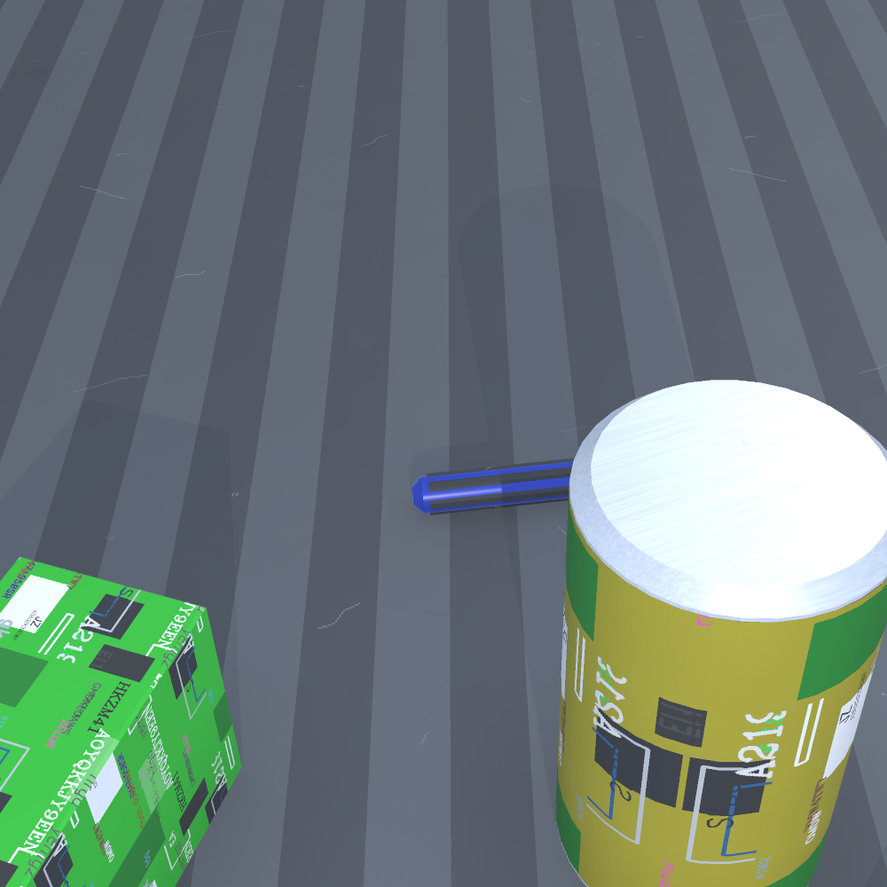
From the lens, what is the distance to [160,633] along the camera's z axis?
0.313 meters

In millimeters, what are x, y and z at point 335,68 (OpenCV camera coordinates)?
(-52, -181, 659)

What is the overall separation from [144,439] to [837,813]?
251 millimetres

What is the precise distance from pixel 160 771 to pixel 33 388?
0.690 ft

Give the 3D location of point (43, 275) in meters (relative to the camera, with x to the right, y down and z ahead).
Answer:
(-0.157, -0.066, 0.537)

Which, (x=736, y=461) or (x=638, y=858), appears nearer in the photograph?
(x=736, y=461)

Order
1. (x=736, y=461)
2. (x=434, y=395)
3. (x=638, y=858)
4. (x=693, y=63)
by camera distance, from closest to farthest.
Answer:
(x=736, y=461), (x=638, y=858), (x=434, y=395), (x=693, y=63)

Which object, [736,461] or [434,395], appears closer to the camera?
[736,461]

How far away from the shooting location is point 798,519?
10.05 inches

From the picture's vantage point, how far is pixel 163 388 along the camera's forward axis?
0.483 m

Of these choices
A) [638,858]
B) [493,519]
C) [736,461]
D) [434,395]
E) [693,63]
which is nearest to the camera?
[736,461]

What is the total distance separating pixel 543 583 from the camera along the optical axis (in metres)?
0.409

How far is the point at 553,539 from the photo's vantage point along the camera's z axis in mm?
422

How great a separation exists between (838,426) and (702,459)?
3.0 cm

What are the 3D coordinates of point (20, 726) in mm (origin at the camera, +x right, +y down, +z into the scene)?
(-91, 61, 295)

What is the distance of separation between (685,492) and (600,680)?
4.4 centimetres

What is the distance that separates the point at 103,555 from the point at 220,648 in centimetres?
5.6

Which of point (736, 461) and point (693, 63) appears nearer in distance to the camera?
point (736, 461)

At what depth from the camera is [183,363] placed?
19.40 inches

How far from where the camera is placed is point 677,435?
0.274 m

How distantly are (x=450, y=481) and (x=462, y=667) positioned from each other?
0.211ft

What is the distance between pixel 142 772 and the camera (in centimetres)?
30.6

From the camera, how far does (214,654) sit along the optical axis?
12.98 inches
